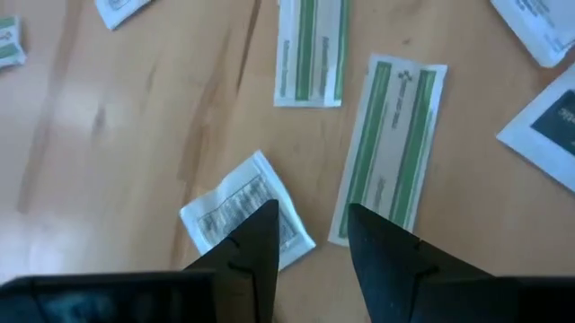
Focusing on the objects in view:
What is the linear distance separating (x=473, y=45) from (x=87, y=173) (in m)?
0.215

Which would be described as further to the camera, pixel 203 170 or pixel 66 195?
pixel 66 195

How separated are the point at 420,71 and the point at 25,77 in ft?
0.788

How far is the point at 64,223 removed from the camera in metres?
0.173

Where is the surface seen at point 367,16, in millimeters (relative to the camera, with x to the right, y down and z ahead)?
(38, -71, 140)

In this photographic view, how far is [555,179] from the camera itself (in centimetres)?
11.7

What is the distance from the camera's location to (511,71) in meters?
0.123

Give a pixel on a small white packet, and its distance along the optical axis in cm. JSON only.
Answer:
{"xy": [235, 209], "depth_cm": 14.8}

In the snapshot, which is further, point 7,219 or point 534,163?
point 7,219

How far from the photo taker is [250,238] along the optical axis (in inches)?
2.97

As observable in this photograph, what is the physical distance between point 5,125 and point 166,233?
14.0cm

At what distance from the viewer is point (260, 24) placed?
0.501 feet

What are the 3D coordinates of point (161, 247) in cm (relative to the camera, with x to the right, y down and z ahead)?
(-7.0, 4.5, 15.7)

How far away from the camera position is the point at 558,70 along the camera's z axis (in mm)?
119

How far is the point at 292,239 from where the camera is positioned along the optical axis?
14.0cm

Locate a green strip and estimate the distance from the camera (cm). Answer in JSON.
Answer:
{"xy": [390, 147], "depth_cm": 13.3}

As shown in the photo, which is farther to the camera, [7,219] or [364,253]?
[7,219]

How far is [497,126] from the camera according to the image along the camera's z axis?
12.3 centimetres

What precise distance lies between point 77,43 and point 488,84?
230 mm
